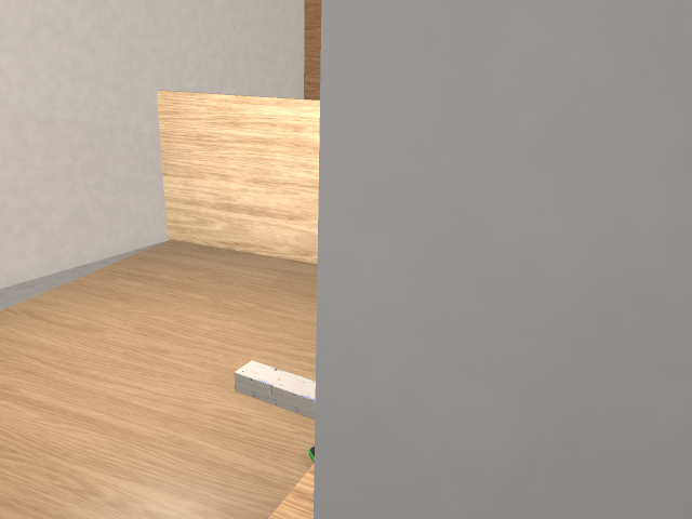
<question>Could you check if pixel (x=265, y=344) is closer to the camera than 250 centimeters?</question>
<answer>Yes.</answer>
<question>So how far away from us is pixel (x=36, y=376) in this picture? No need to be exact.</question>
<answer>97 centimeters.</answer>
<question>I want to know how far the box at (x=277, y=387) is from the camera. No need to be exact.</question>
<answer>89 centimeters.</answer>
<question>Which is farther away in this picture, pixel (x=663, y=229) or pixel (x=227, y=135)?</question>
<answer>Pixel (x=227, y=135).</answer>
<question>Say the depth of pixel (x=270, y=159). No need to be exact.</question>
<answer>149 centimeters.</answer>
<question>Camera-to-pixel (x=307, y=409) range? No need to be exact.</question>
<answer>88 centimeters.</answer>
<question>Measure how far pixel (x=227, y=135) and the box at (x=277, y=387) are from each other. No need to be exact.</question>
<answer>84 centimeters.</answer>
